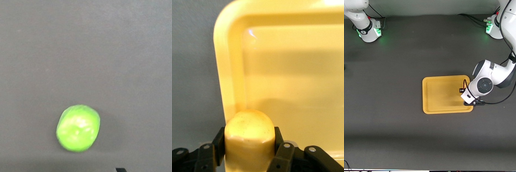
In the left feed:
Q1. How wide should I open the fingers to get around the apple at (x=77, y=127)?
A. 17.3 in
B. 4.7 in
C. 9.0 in
D. 2.5 in
A1. D

